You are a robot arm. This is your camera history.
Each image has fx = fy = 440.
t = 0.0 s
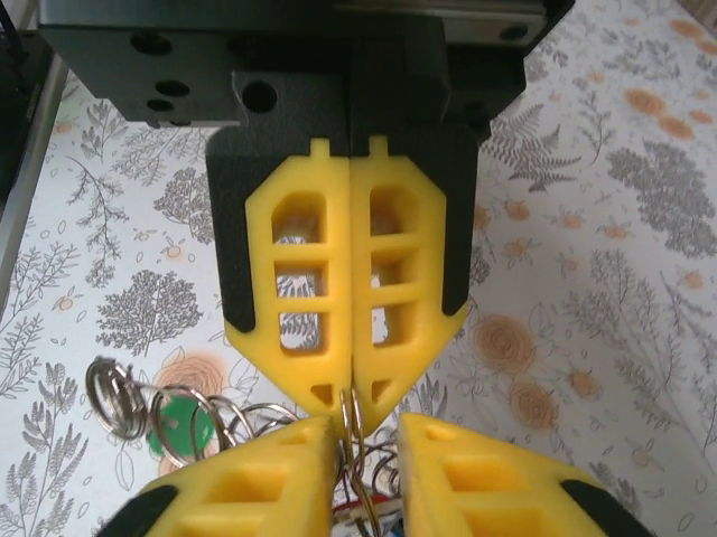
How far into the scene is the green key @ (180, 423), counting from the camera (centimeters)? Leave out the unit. 23.2
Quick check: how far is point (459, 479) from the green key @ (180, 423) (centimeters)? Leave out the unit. 20.2
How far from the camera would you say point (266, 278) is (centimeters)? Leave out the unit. 8.6
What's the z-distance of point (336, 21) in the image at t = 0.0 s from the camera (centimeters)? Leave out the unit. 8.0
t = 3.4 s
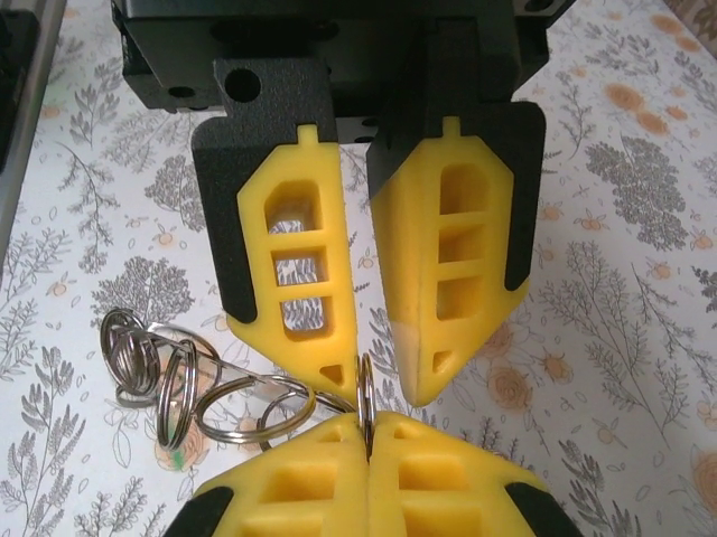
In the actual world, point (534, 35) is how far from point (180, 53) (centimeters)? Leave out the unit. 8.4
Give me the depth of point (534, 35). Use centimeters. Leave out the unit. 10.9
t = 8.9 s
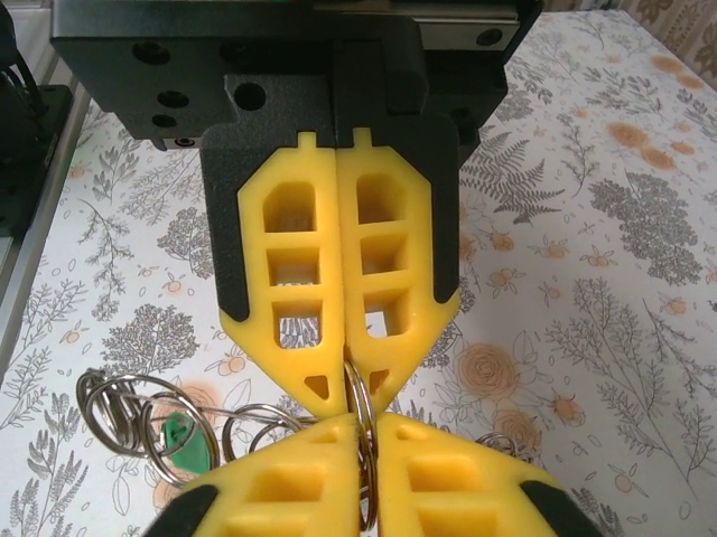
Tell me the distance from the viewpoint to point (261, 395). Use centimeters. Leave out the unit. 27.6
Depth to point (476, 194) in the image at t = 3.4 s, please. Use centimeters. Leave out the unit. 9.5
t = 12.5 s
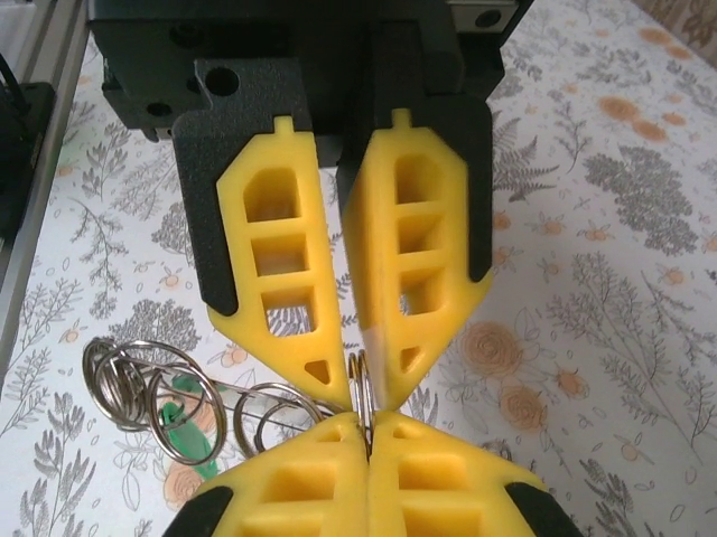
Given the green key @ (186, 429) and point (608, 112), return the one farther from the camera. point (608, 112)
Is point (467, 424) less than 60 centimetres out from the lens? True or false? True
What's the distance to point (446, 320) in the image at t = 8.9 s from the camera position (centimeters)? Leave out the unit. 9.8
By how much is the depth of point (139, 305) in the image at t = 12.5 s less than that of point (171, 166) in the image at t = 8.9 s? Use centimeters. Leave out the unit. 9.2
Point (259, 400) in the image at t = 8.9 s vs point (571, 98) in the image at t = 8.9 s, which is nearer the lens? point (259, 400) in the image at t = 8.9 s
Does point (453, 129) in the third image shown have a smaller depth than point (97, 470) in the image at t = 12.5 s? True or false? True
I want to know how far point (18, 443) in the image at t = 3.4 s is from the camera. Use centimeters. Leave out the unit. 23.5
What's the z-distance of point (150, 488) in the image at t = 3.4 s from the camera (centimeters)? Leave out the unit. 23.1
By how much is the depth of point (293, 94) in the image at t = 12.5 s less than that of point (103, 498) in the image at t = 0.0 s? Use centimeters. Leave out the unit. 13.4
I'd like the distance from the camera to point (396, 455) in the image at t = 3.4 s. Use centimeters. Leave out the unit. 7.2
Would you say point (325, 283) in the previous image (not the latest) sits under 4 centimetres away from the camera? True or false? False
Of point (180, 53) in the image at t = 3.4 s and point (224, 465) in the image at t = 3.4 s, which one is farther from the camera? point (224, 465) in the image at t = 3.4 s
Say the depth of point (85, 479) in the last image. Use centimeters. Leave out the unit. 24.1
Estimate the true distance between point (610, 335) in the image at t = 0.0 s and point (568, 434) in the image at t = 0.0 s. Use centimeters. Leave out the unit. 7.9
